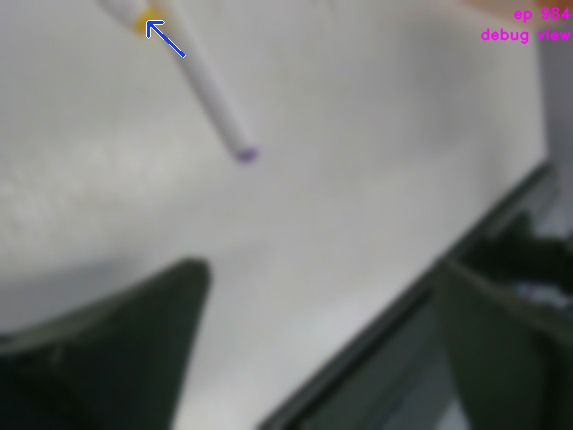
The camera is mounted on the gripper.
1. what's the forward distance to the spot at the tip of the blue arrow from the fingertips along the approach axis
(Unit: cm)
9.3
